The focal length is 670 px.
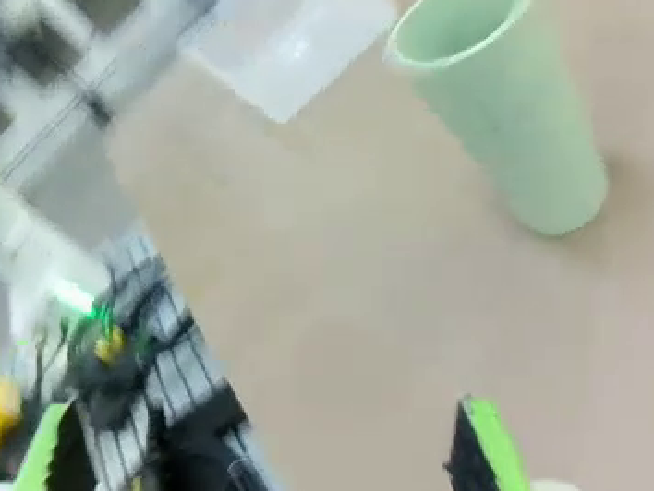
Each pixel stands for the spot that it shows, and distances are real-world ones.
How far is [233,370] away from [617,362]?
0.970 ft

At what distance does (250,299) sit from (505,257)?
0.227m

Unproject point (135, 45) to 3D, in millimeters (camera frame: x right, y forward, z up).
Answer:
(-1214, 4046, 1286)

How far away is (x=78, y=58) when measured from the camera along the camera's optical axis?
3892mm

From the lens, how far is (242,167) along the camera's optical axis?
0.721 meters

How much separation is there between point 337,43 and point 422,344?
41.5cm

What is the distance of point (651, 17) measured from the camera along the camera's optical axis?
48.7 centimetres

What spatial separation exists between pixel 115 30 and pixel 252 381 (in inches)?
156.42

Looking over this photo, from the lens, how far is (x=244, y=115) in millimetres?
803

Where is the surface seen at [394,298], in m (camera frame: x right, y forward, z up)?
(0.048, 0.475, -0.037)

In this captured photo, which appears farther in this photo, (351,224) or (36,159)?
(36,159)

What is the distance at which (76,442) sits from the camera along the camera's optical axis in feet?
0.429

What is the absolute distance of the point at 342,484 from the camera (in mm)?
397

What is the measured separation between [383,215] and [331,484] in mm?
224

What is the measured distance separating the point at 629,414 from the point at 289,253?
33.0cm

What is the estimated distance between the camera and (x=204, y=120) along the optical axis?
0.867 metres

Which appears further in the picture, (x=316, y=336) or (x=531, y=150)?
(x=316, y=336)

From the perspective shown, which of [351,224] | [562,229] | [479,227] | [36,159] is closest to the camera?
[562,229]

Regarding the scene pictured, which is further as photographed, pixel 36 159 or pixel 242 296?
pixel 36 159

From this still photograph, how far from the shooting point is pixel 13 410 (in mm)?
869

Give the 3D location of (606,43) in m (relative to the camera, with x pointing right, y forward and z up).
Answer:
(0.233, 0.502, 0.162)

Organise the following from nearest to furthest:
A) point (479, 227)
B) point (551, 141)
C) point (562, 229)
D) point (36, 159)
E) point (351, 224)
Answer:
point (551, 141) → point (562, 229) → point (479, 227) → point (351, 224) → point (36, 159)

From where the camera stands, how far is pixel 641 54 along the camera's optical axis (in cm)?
47.0
